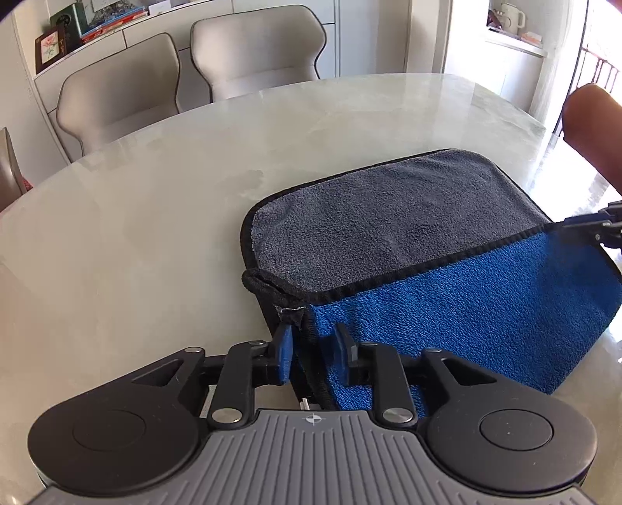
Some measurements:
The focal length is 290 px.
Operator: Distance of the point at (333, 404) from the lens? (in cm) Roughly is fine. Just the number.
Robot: 14
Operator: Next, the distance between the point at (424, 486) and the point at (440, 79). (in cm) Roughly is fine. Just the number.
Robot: 67
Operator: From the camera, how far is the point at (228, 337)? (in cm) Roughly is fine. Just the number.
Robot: 18
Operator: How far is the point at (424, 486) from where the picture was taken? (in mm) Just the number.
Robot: 38
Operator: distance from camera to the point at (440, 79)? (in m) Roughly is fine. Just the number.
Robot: 0.48
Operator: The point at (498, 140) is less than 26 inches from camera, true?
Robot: Yes.
